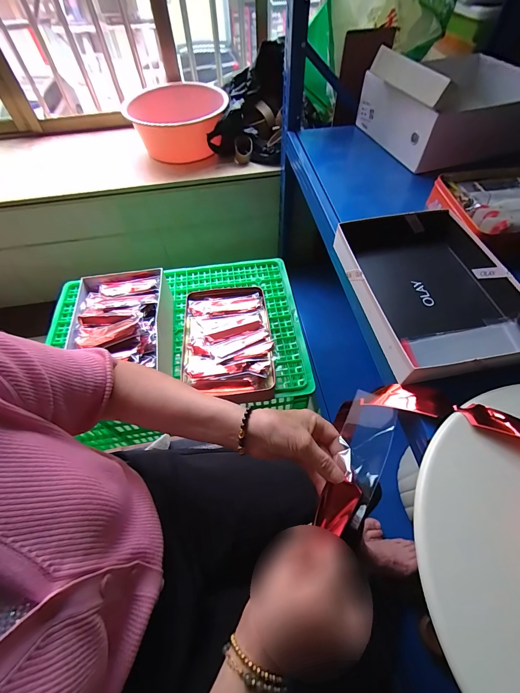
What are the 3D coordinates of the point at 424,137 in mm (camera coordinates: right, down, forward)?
(368, -467, 669)

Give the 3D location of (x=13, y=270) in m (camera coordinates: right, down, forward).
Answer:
(-1.055, -0.324, 1.279)

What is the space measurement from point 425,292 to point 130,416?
48.8 centimetres

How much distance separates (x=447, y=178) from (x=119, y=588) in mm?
836

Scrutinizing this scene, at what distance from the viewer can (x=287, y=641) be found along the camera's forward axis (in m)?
0.248

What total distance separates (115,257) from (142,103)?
569 mm

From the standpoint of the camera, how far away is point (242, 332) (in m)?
0.695

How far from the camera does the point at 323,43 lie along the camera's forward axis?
2.948ft

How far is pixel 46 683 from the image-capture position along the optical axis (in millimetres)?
180

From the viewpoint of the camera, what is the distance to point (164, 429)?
359mm

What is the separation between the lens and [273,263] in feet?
2.947

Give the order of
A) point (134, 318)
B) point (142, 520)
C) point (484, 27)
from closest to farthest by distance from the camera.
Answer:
point (142, 520), point (134, 318), point (484, 27)

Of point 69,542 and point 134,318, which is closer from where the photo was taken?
point 69,542

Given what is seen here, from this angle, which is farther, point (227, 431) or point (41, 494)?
point (227, 431)

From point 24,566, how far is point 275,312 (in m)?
0.691

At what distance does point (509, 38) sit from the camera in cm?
79.8

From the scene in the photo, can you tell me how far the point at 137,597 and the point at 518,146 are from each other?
3.877ft

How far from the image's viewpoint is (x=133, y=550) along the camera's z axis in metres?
0.291

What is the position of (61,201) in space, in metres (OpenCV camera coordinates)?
(-0.692, -0.505, 1.042)

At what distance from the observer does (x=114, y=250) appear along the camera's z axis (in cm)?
125.0

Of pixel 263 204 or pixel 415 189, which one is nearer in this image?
pixel 415 189

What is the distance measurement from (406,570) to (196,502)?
1.778 ft

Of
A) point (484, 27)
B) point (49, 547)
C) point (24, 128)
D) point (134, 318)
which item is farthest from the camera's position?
point (24, 128)
